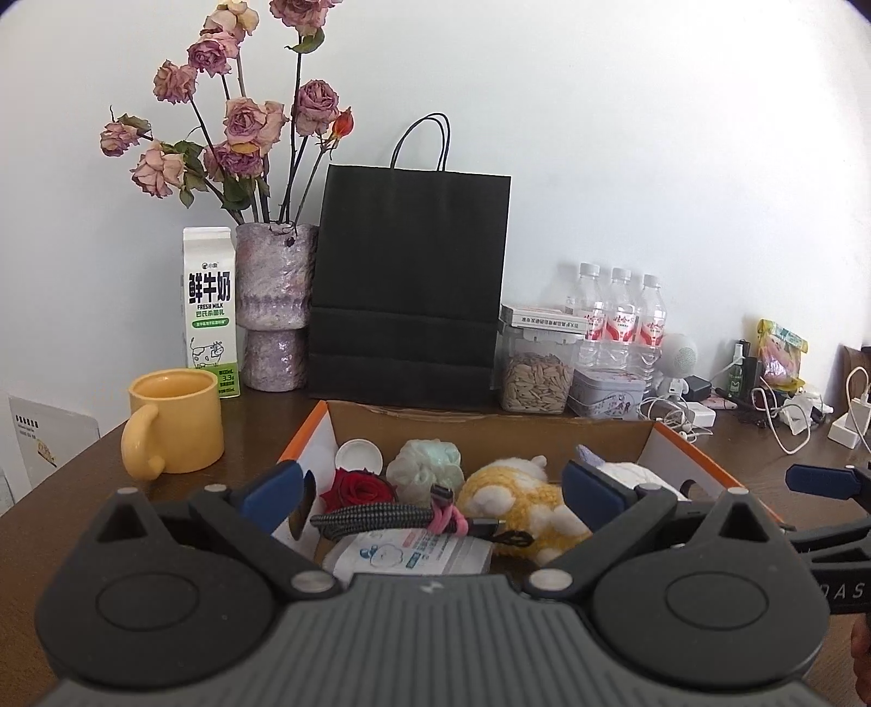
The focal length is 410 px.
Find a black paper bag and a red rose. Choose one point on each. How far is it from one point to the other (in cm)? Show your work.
Black paper bag: pixel (406, 288), depth: about 53.2 cm
Red rose: pixel (352, 487), depth: about 28.0 cm
Offset across the image: about 19.0 cm
Depth offset = 53.2 - 28.0 = 25.2 cm
Distance = sqrt(offset across the image^2 + depth offset^2) = sqrt(19.0^2 + 25.2^2) = 31.6 cm
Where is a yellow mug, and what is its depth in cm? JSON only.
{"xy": [173, 433], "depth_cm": 30.4}
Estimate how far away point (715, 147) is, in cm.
58.5
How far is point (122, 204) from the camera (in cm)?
56.9
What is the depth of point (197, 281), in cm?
45.1
